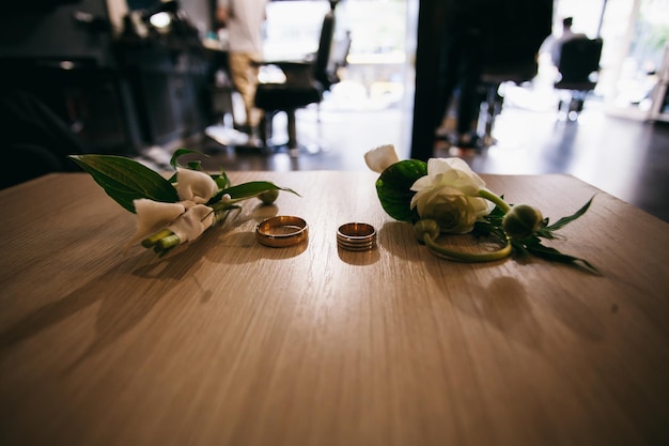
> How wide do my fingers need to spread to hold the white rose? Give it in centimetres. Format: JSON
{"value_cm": 3.0}
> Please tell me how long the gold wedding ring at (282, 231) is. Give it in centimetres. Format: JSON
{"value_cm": 2.3}
